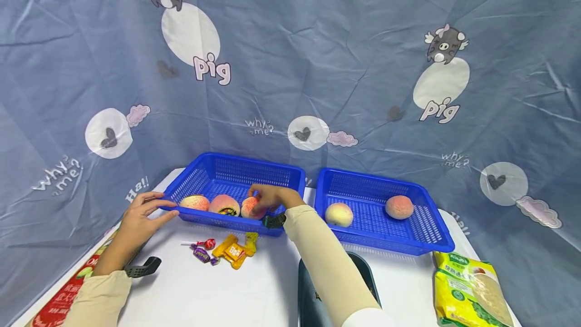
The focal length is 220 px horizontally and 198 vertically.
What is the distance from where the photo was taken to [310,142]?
0.675m

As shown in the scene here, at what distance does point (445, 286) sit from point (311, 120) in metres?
0.556

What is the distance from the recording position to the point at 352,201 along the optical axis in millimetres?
745

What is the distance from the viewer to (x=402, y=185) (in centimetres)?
72.0

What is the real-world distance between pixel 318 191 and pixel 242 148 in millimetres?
294

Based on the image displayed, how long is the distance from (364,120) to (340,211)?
0.294 meters

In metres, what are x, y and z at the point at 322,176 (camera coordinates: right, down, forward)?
(0.083, 0.047, 0.680)

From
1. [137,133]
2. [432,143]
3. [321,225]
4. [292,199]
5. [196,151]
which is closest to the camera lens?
[321,225]

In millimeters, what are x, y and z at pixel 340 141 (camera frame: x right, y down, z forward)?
(135, -73, 664)

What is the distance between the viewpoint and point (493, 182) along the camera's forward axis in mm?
627

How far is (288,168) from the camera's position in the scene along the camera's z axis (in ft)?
2.309

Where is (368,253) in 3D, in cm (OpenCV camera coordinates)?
(19.7, 26.9, 58.6)

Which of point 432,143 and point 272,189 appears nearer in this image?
point 272,189

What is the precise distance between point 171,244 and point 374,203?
61.4cm

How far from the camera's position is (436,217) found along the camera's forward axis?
598mm

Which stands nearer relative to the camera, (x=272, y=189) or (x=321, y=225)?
(x=321, y=225)

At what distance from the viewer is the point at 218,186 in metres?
0.729

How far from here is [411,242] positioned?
2.087 ft

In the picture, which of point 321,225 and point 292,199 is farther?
point 292,199

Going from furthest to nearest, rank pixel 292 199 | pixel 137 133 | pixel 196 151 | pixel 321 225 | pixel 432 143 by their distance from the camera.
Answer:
pixel 196 151 → pixel 432 143 → pixel 137 133 → pixel 292 199 → pixel 321 225

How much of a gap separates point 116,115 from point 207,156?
0.259 m

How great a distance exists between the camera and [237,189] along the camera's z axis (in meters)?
0.730

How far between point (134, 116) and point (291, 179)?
1.558 ft
